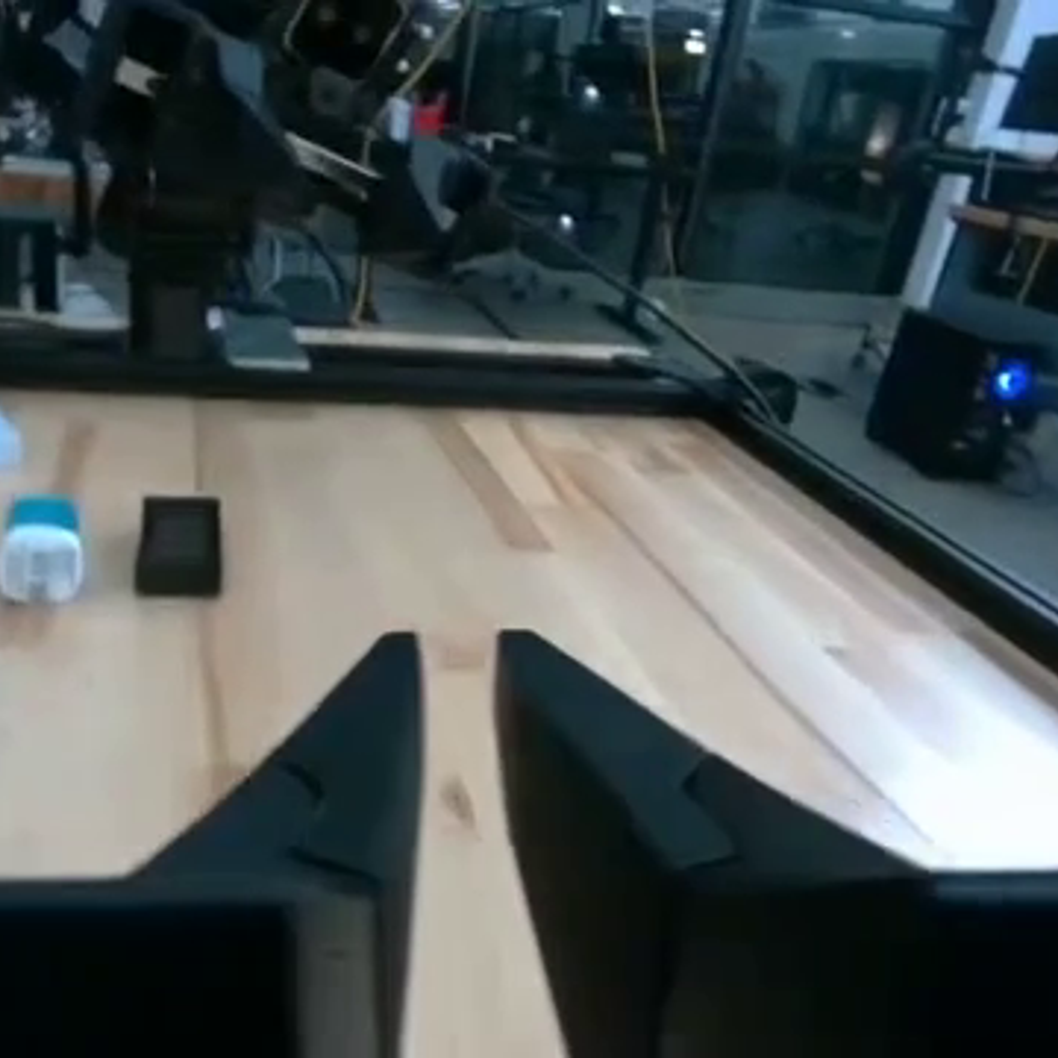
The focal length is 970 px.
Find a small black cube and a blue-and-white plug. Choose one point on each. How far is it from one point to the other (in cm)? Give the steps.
Small black cube: at (177, 548), depth ≈ 38.8 cm
Blue-and-white plug: at (42, 548), depth ≈ 35.4 cm
Offset in the image plane ≈ 4.3 cm
Depth offset = 38.8 − 35.4 = 3.4 cm
Distance = √(offset in the image plane² + depth offset²) = √(4.3² + 3.4²) = 5.5 cm
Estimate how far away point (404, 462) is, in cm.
53.4
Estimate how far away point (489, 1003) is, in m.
0.227
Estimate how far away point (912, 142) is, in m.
4.048
